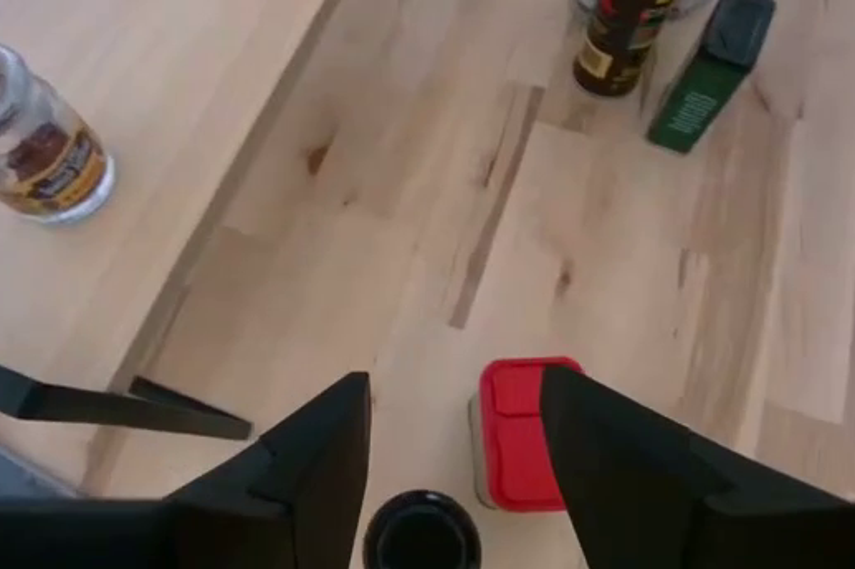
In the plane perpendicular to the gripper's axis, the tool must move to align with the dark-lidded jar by 4mm to the left and 93mm down.
